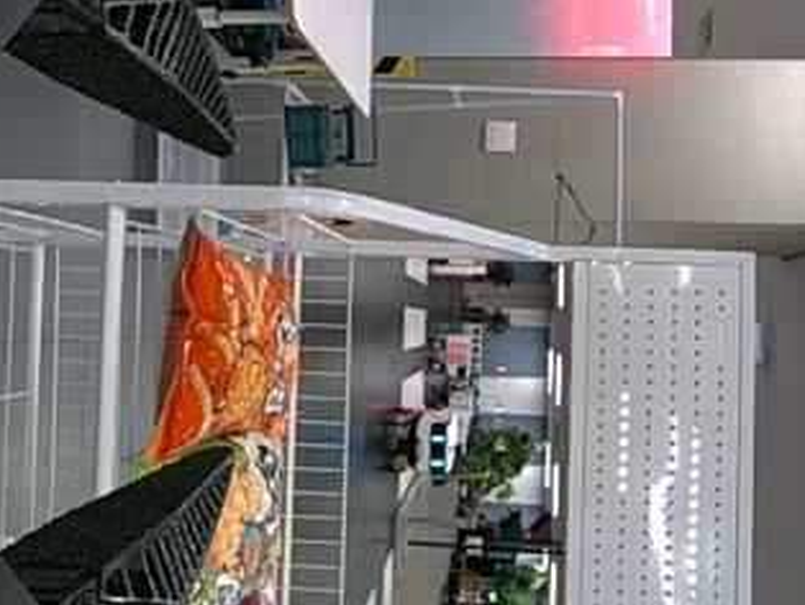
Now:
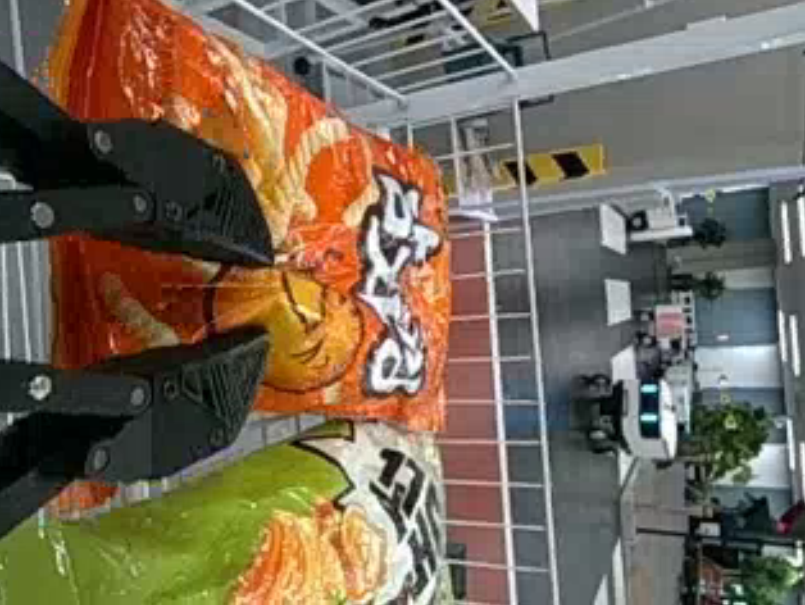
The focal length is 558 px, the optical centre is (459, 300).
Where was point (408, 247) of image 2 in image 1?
[287, 334]
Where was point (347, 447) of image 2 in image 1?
[244, 440]
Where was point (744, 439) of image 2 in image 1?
[510, 460]
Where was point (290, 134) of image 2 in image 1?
[252, 298]
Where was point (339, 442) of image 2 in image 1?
[240, 438]
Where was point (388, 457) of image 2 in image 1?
[260, 449]
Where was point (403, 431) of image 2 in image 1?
[267, 434]
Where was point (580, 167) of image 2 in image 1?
hidden
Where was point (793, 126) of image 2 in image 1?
[554, 217]
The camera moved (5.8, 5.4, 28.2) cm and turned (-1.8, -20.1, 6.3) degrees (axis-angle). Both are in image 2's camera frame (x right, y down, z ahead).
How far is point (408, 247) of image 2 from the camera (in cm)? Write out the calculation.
Same point in image 1: (287, 334)
Lens distortion: small
With the camera's turn undone = (287, 334) rotated by (1.8, 20.1, -6.3) degrees = (491, 323)
Shift in x = 491 - 408 = 83 px
Pixels from centre = 491 - 459 = 32 px
Depth = (focal length × move right - pixels from centre × move ahead) / shift = (558 × 5.8 - 32 × 28.2) / 83 = (3236.4 - 902.4) / 83 = 2334 / 83 = 28.1 cm
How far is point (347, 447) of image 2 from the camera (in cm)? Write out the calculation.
Same point in image 1: (244, 440)
Lens distortion: small
With the camera's turn undone = (244, 440) rotated by (1.8, 20.1, -6.3) degrees = (464, 424)
Shift in x = 464 - 347 = 117 px
Pixels from centre = 464 - 459 = 5 px
Depth = (focal length × move right - pixels from centre × move ahead) / shift = (558 × 5.8 - 5 × 28.2) / 117 = (3236.4 - 141) / 117 = 3095.4 / 117 = 26.5 cm
